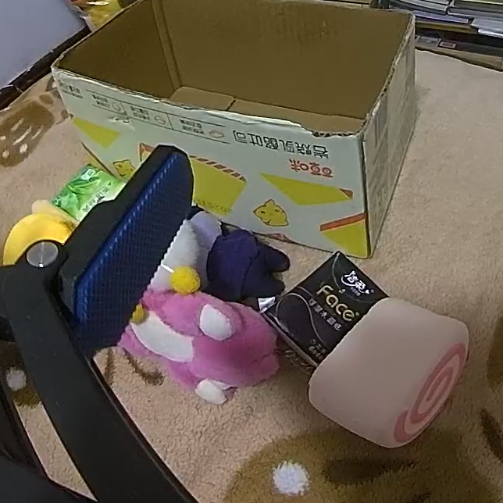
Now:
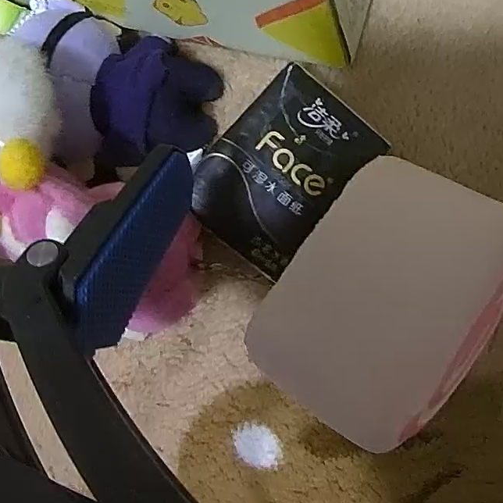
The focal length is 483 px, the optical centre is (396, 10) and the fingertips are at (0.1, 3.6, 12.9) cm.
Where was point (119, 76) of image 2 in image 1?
[227, 248]
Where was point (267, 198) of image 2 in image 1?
[321, 320]
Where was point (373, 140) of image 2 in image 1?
[381, 293]
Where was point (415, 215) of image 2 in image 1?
[405, 319]
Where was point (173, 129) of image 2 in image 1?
[257, 283]
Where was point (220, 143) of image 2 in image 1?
[295, 290]
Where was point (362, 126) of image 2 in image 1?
[375, 287]
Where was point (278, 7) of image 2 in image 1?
[335, 220]
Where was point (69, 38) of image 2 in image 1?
[199, 222]
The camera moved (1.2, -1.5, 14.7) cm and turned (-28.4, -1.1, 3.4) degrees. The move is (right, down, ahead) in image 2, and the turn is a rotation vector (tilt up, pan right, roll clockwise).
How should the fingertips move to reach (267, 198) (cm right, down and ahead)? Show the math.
Same point in image 1: (321, 320)
Lens distortion: too large to triangulate
Estimated depth ≈ 14.6 cm
Right of the camera ≈ -4.2 cm
Down from the camera ≈ 6.2 cm
From the fingertips = (right, down, depth) - fingertips = (-4.2, 6.2, 14.6) - (0.1, 3.6, 12.9) = (-4.3, 2.6, 1.7) cm
Would closing now pinch that exact spot? no
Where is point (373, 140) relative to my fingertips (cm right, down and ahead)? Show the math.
Same point in image 1: (381, 293)
Lens distortion: too large to triangulate
Estimated depth ≈ 16.3 cm
Right of the camera = (x - centre x) * depth / focal length = (373 - 396) * 16.3 / 483 = -0.8 cm
Down from the camera = (y - centre y) * depth / focal length = (140 - 10) * 16.3 / 483 = 4.4 cm
From the fingertips = (right, down, depth) - fingertips = (-0.8, 4.4, 16.3) - (0.1, 3.6, 12.9) = (-0.9, 0.8, 3.4) cm
Would closing now pinch that exact spot? no
